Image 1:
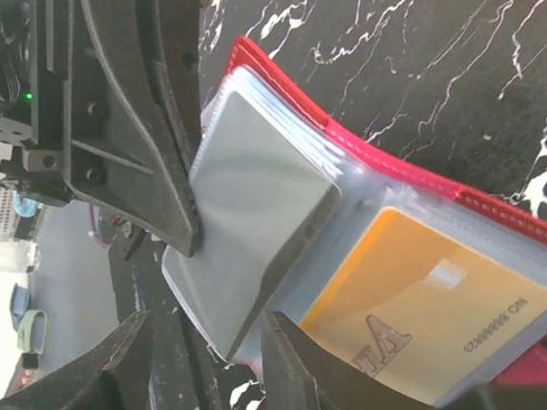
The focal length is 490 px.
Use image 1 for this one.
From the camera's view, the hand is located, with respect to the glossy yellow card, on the left.
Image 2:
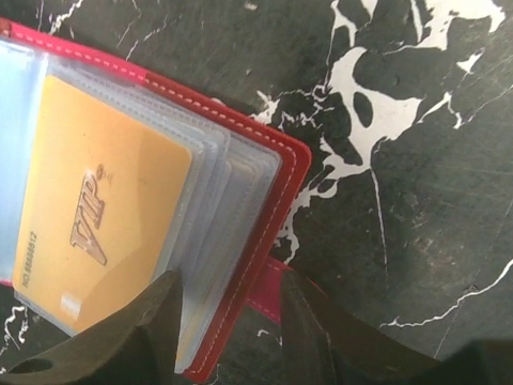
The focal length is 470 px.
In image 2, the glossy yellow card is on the left.
